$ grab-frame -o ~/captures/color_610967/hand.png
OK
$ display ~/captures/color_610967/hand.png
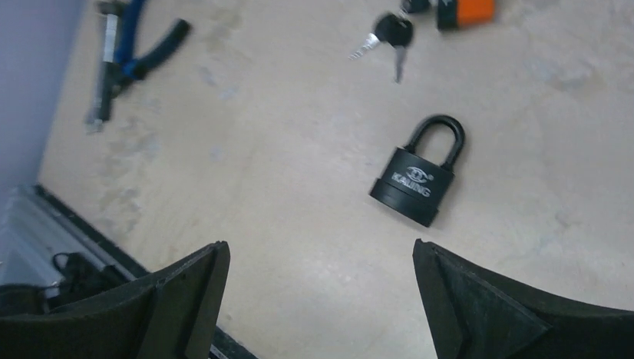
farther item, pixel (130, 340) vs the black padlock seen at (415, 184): The black padlock seen at (415, 184).
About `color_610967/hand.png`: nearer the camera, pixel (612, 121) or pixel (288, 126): Pixel (612, 121).
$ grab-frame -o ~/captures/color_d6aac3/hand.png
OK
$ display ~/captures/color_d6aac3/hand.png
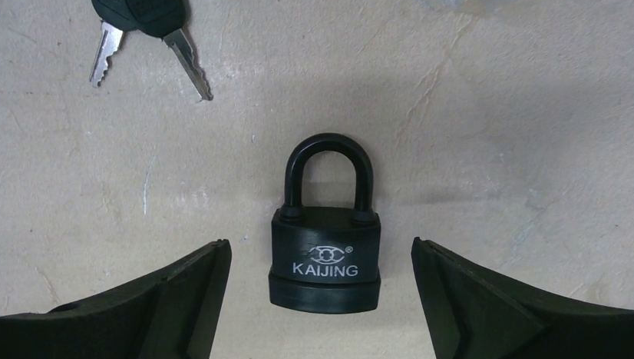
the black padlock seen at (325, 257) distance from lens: 156 mm.
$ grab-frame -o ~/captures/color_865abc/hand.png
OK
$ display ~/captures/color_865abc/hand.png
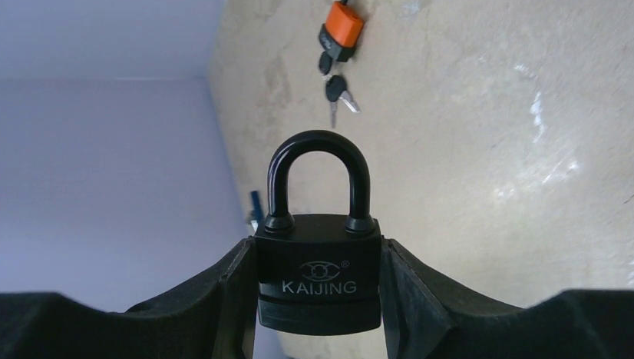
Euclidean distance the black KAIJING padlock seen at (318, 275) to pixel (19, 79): 898 mm.
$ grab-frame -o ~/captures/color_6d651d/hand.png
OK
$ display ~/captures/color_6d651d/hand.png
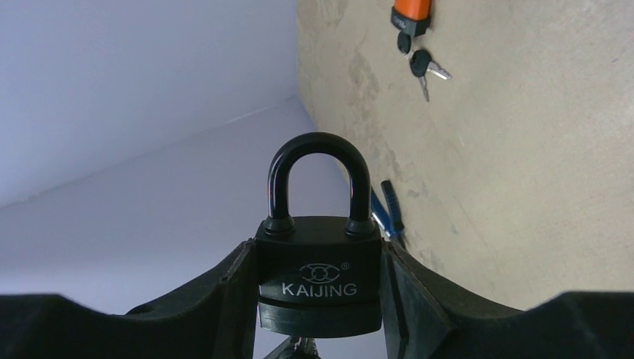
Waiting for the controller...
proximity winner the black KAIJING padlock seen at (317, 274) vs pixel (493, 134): The black KAIJING padlock seen at (317, 274).
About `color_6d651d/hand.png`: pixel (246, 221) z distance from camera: 838 mm.
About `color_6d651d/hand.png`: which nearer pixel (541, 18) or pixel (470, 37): Pixel (541, 18).
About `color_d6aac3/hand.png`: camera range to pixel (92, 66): 158 mm.
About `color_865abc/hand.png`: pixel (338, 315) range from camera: 142 mm.
